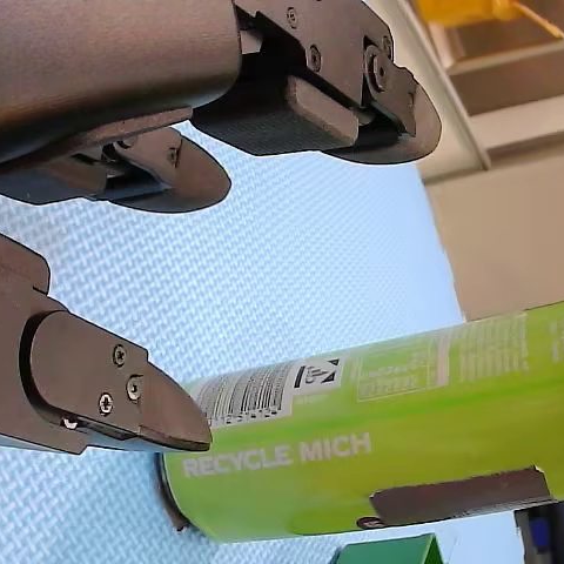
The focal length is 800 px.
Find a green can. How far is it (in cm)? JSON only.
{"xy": [503, 411], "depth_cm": 19.7}
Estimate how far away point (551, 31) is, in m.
2.177
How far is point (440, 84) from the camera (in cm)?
217.3
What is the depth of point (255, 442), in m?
0.225
